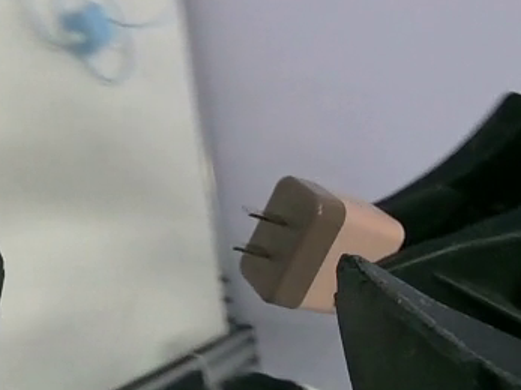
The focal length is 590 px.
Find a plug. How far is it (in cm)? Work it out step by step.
Location: (308, 227)
Edge pixels: (292, 308), (341, 196)
Apparent span = sqrt((341 - 292)^2 + (308 - 196)^2) = 122 px
True span ≈ 4.0 cm
Depth = focal length * true span / apparent span = 590 * 4.0 / 122 = 19.3 cm
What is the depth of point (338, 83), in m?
0.82
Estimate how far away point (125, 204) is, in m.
0.62
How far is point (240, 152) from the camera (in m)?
0.88
